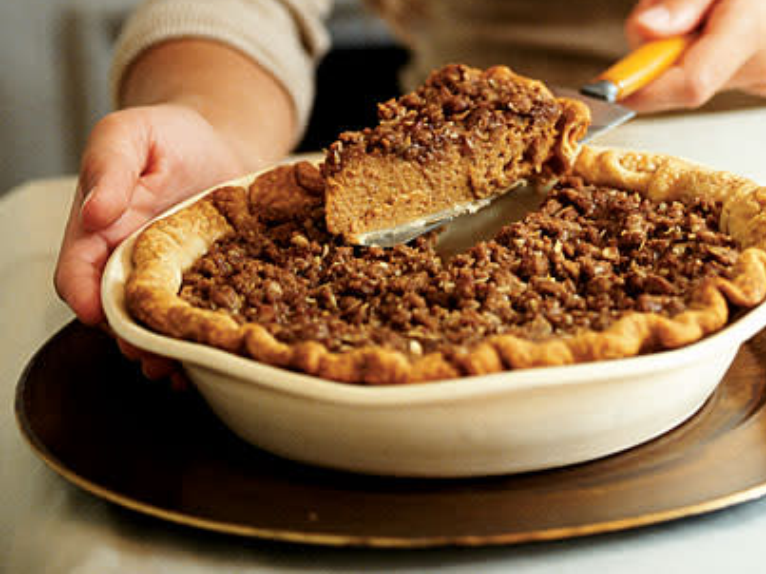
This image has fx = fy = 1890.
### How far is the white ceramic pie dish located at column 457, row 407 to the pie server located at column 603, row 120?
about 226 millimeters

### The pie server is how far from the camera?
about 796 millimeters

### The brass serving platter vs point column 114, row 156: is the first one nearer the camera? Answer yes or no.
yes

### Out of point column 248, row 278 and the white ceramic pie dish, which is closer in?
the white ceramic pie dish

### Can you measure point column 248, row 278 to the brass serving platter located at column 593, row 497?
about 165 millimeters

